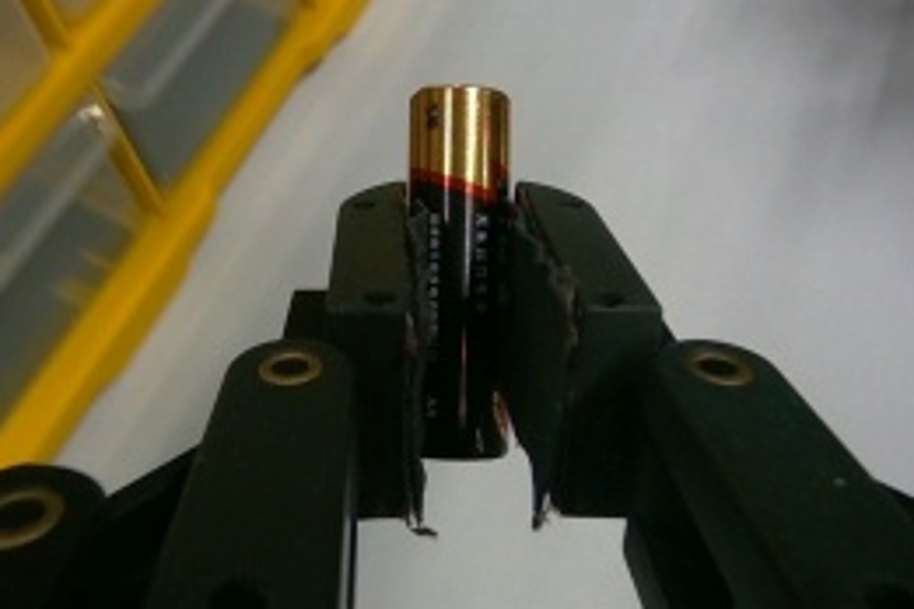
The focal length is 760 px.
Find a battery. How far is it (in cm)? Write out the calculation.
Pixel: (457, 110)
Edges: (455, 457), (459, 86)
Apparent span = sqrt((459 - 455)^2 + (457 - 86)^2) = 371 px
Real span ≈ 4.9 cm
Distance = focal length * real span / apparent span = 760 * 4.9 / 371 = 10.0 cm
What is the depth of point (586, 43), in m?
0.365
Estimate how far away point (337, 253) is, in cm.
8.9
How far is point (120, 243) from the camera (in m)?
0.279
